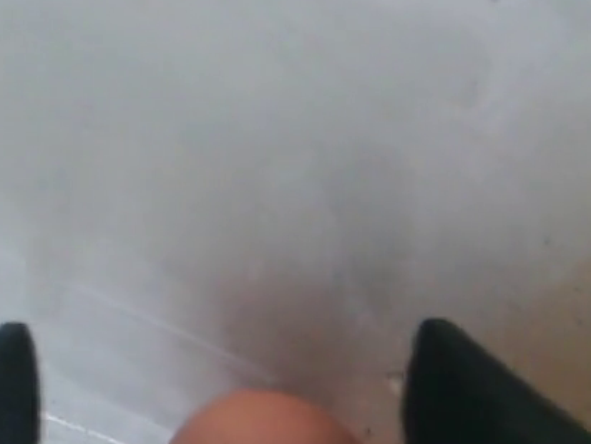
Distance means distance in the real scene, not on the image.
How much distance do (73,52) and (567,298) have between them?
4.03 inches

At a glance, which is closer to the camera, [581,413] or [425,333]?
[425,333]

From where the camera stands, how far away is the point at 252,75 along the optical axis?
0.113 m

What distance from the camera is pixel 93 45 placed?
0.352 ft

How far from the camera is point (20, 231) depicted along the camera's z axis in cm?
12.4

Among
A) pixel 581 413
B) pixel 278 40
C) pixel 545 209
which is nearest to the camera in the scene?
pixel 278 40

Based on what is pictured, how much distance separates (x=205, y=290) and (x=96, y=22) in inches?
2.15

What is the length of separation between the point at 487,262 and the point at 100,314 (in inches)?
2.92

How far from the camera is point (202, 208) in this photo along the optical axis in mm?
125

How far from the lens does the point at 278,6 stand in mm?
107

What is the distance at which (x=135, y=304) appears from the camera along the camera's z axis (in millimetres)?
135

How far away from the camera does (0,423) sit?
0.099 metres

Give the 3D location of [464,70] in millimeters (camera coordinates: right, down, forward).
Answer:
(27, -24, 116)

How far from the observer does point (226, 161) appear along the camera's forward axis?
121 millimetres

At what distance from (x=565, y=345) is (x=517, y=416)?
0.215 ft

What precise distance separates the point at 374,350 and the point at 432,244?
2.7 centimetres

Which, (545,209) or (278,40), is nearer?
(278,40)

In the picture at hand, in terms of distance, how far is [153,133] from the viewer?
0.117 metres

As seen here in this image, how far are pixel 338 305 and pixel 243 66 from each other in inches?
2.05

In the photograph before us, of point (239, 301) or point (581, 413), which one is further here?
point (581, 413)

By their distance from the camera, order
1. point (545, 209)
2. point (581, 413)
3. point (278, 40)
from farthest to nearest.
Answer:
point (581, 413), point (545, 209), point (278, 40)

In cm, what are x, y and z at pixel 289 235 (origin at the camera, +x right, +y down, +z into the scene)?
(-0.1, 0.2, 13.0)

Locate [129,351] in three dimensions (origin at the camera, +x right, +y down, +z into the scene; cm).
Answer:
(-3.3, 2.6, 14.1)
